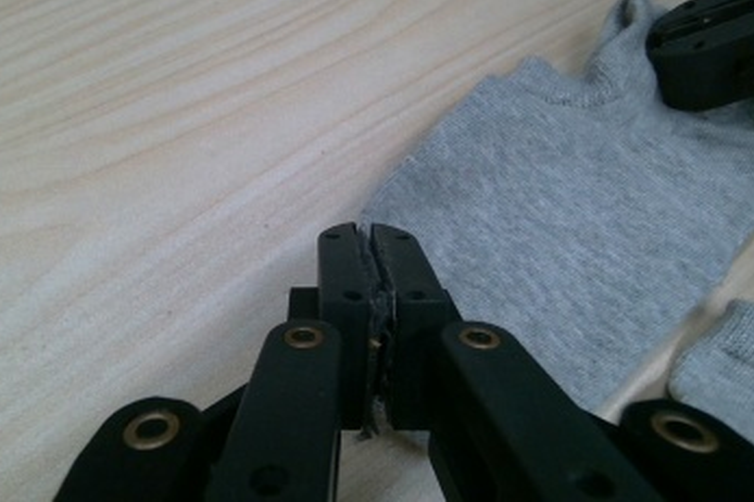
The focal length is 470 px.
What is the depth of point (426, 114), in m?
0.15
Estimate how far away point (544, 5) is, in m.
0.17
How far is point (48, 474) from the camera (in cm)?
9.7
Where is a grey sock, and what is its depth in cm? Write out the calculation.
Location: (581, 198)
Opposite edges: (482, 83), (709, 286)
Span in pixels = √((709 − 482)² + (286 − 83)²) = 305 px
Actual span ≈ 7.6 cm
Depth = focal length × actual span ÷ span in pixels = 470 × 7.6 ÷ 305 = 11.7 cm
